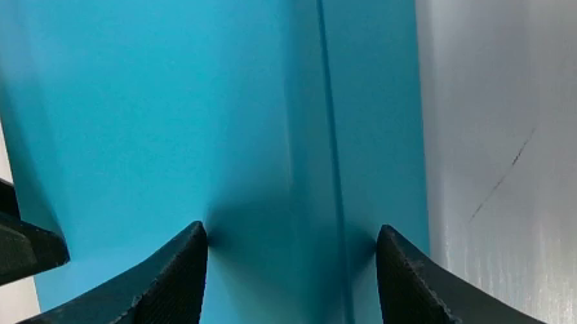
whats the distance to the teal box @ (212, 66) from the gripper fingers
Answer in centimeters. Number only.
5.4

